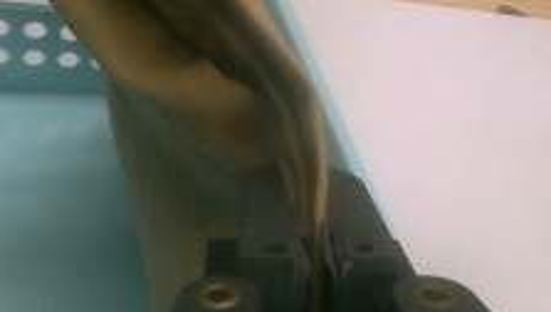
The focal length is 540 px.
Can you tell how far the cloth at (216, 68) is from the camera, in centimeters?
10.9 cm.
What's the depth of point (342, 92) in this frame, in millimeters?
345 mm.
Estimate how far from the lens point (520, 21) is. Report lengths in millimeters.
505 mm.
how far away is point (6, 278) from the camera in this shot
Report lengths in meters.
0.196 m.
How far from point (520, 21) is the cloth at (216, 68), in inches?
18.6 in.
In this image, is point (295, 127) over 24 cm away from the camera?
No.
